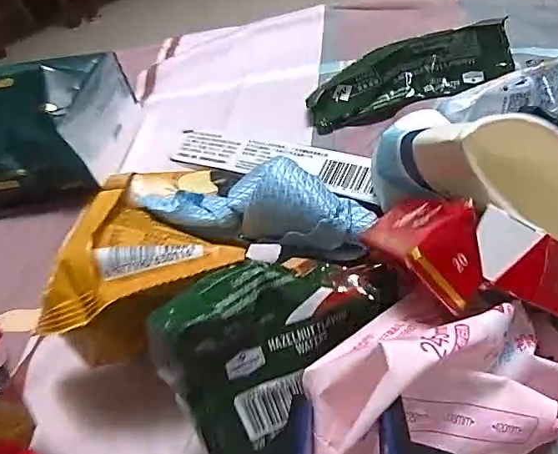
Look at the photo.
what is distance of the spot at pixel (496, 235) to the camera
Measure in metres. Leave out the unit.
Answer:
0.137
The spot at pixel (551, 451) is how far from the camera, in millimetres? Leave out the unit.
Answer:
163
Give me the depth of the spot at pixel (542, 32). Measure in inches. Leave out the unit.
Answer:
14.5
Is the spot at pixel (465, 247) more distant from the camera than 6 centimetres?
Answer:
Yes
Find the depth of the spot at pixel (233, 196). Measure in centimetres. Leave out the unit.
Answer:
22.4
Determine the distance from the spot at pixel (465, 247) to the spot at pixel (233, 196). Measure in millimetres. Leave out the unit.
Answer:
115
